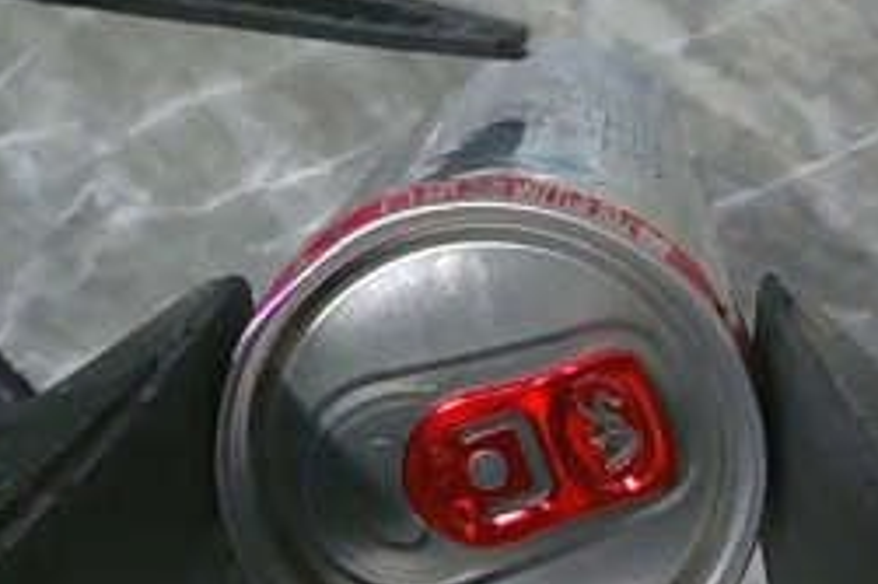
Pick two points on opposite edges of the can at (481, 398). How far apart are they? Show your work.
Real span ≈ 4.9 cm
Edge pixels: (220, 468), (744, 329)
Span in the image = √((744 − 220)² + (468 − 329)²) = 542 px
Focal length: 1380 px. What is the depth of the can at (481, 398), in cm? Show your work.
Distance = focal length × real span / span in the image = 1380 × 4.9 / 542 = 12.5 cm
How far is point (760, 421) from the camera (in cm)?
12.3
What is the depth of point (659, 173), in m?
0.15
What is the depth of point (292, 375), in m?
0.12
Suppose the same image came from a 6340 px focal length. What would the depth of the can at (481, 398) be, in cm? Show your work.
Distance = focal length × real span / span in the image = 6340 × 4.9 / 542 = 57.3 cm
